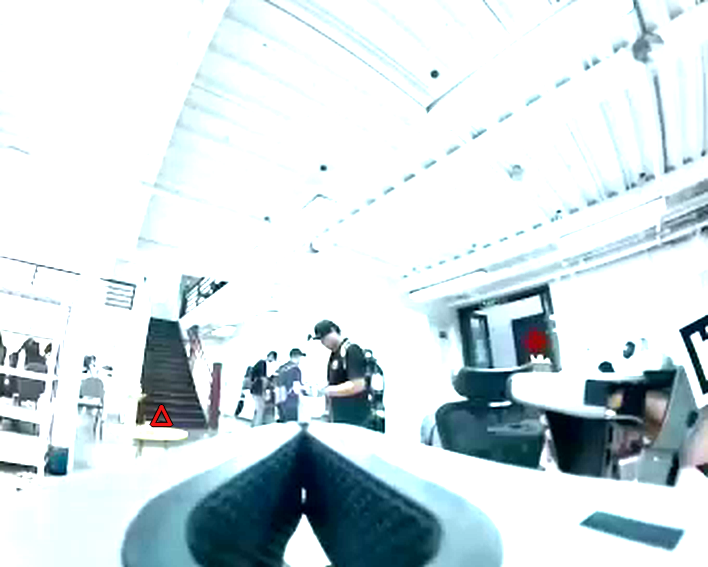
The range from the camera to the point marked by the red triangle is 4.68 meters.
